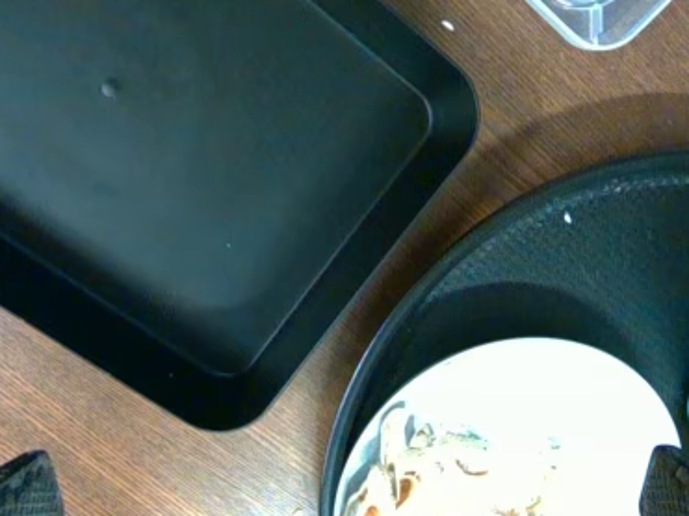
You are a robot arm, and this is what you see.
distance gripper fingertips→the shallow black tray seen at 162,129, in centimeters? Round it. 22
